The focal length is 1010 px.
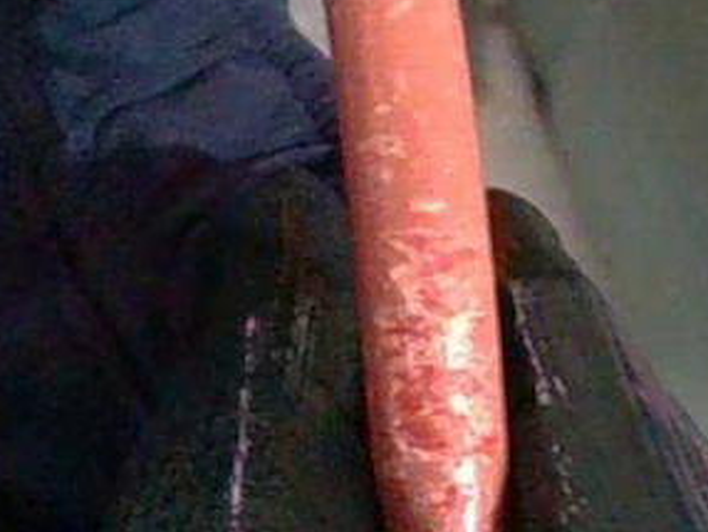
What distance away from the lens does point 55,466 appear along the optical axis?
0.099 m

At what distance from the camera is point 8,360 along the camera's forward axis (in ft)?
0.339

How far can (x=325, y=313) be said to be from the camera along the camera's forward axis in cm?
6.9

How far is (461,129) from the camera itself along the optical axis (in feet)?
0.225

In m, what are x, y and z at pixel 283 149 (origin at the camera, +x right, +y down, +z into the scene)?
(-0.008, -0.014, 0.117)

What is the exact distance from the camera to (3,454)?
0.098 meters

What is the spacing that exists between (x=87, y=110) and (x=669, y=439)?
0.261 ft

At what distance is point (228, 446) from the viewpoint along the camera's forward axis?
0.061 m

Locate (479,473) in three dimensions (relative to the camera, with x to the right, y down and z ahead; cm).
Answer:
(0.8, 1.3, 6.6)

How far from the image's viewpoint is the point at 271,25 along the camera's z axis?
0.410 feet

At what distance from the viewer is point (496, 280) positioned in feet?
0.238

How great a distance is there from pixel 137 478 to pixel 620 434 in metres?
0.030

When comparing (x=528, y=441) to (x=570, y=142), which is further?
(x=570, y=142)

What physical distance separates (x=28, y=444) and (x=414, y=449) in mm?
50

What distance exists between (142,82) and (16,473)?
0.048 m

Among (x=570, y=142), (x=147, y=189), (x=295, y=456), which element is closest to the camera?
(x=295, y=456)

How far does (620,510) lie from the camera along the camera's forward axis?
0.062m

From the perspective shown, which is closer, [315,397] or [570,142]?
[315,397]

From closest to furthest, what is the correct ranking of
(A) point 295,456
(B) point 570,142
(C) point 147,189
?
(A) point 295,456 < (C) point 147,189 < (B) point 570,142

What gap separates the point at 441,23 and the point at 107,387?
0.055m

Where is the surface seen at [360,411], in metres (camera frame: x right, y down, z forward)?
(0.000, 0.010, 0.067)
